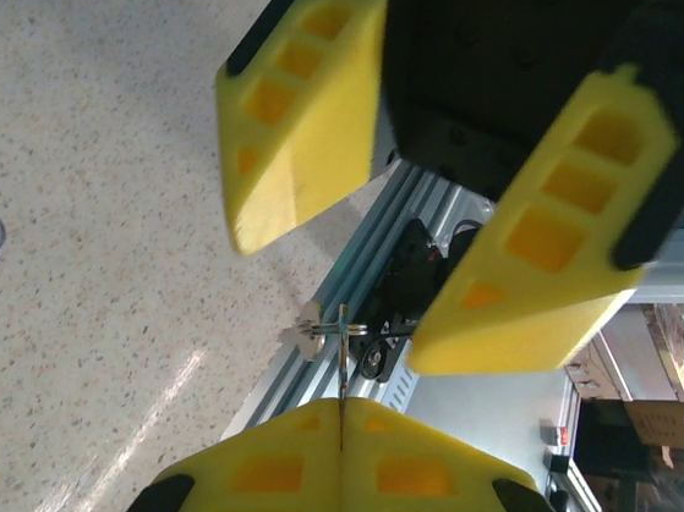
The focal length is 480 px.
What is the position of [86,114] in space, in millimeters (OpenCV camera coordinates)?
(-171, -95, 312)

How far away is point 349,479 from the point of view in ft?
0.20

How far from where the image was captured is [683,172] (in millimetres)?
82

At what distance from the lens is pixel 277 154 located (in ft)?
0.33

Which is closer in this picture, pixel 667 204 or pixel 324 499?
pixel 324 499

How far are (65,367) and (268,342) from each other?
155 mm

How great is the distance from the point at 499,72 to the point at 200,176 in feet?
0.95

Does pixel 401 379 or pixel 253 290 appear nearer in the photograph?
pixel 253 290

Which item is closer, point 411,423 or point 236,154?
point 411,423

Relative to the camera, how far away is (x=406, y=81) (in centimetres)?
14.1

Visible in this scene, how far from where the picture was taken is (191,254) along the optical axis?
1.166ft

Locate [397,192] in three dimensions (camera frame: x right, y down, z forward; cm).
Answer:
(6.6, -7.6, 57.2)

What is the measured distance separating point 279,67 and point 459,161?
68 mm

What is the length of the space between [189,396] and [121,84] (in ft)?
0.74

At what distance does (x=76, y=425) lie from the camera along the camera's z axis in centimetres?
28.1

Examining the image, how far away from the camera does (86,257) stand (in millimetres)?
299

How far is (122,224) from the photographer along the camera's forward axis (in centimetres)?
32.0

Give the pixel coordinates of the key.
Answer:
(343,367)
